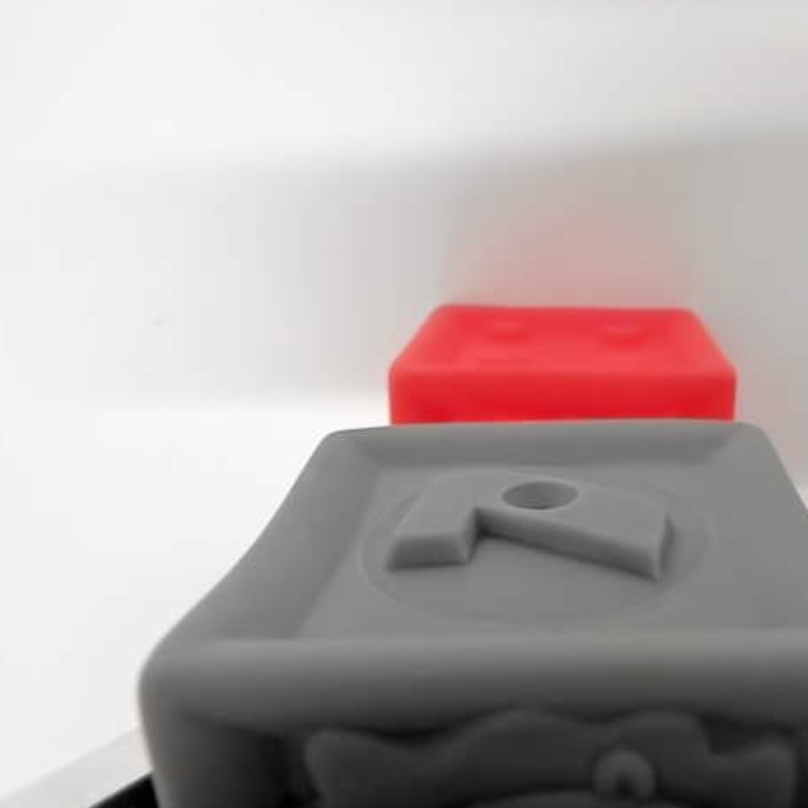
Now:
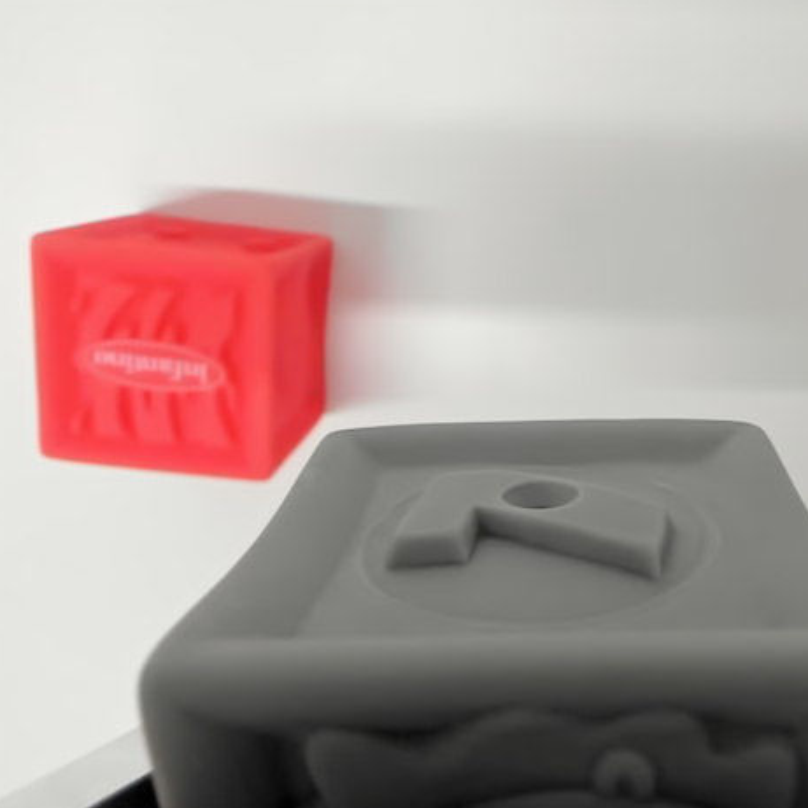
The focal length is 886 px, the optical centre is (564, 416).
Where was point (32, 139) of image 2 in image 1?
[298, 221]
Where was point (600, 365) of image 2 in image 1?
out of view
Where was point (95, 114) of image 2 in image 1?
[382, 180]
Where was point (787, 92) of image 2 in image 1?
out of view
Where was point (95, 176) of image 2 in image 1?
[383, 261]
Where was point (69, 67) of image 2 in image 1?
[345, 120]
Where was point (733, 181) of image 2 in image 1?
out of view
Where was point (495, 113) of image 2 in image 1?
out of view
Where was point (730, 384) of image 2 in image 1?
out of view
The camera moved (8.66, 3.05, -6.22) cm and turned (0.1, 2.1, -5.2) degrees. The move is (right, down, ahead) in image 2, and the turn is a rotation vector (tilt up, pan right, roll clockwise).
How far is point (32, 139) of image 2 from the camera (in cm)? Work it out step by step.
Same point in image 1: (298, 221)
Lens distortion: small
Without the rotation = (298, 221) rotated by (-0.1, -2.1, 5.2) degrees = (281, 195)
Disparity in x = 281 - 32 = 249 px
Pixels from centre = 281 - 564 = -283 px
Depth = (focal length · move right - pixels from centre · move ahead) / disparity = (886 · 8.66 - (-283) · (-6.22)) / 249 = (7672.76 - 1760.26) / 249 = 5912.5 / 249 = 23.7 cm
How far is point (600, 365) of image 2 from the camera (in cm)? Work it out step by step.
Same point in image 1: out of view, so can't triangulate
Estimated depth ≈ 25.7 cm
